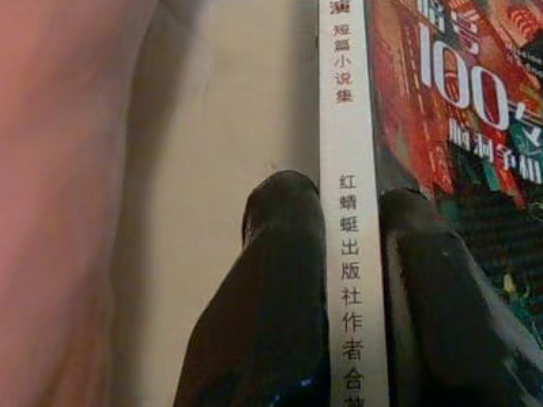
What's the z-distance of point (309, 232) from the camera?
It's roughly 0.079 m from the lens.
Range to point (53, 143)?
About 0.118 m from the camera.
Which sits further from the lens, point (417, 187) or point (38, 277)?
Point (417, 187), by depth.
is the camera less than 0.08 m away from point (429, 3)
(yes/no)
No.
Depth to point (212, 127), please.
I'd say 0.206 m.
Work out how far point (53, 143) is from point (309, 232).
Somewhere around 0.066 m.
How far away from the viewer does point (109, 115) sit?
Depth: 0.140 m.
